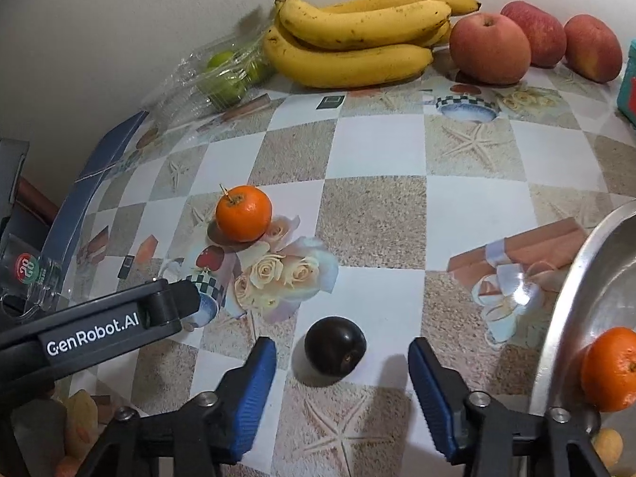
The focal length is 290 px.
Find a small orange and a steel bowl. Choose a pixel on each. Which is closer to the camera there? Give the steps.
Small orange: at (242, 212), depth ≈ 16.5 cm
Steel bowl: at (573, 285), depth ≈ 9.3 cm
Depths: 9.3 < 16.5
Answer: steel bowl
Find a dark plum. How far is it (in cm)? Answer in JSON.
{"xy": [335, 346], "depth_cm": 12.5}
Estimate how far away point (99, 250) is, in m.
0.258
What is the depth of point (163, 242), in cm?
21.9
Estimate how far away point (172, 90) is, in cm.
24.2
